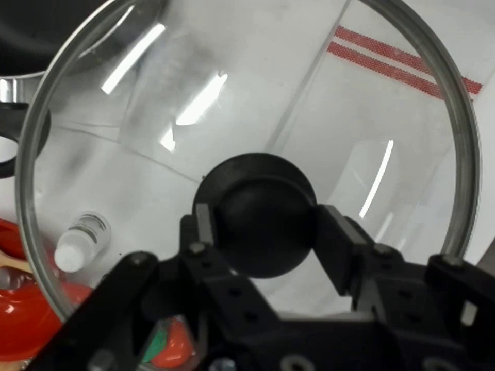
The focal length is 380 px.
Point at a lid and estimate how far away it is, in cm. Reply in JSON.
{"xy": [311, 81], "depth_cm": 35.5}
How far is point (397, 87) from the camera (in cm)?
34.9
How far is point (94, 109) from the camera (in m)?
0.380
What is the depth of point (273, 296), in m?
0.417
